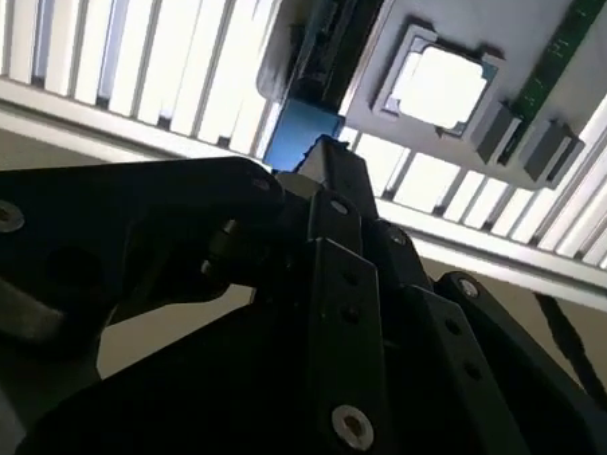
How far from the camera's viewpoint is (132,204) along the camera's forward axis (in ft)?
0.293

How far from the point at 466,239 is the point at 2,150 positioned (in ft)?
1.085

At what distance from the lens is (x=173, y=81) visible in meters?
0.328

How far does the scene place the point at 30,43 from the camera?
316 millimetres

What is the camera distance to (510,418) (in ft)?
0.260

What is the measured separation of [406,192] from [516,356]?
271mm

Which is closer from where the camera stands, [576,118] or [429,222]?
[576,118]

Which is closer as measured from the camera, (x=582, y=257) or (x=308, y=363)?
(x=308, y=363)

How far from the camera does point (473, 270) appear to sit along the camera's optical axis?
1.318 feet

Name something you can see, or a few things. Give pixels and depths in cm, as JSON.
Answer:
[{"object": "disk", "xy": [351, 2], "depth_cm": 15.3}]

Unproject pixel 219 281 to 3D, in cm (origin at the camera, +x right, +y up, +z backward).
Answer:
(-1.7, -1.1, -10.8)

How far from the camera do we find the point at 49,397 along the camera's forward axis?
67 millimetres

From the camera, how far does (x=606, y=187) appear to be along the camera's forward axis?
36.1cm

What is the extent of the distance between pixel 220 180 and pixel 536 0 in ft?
0.851

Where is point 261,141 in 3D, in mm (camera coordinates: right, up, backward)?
(-28, 57, -349)

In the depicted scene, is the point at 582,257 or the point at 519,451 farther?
the point at 582,257

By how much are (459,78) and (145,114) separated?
0.197 meters

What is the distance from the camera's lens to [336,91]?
0.168 metres
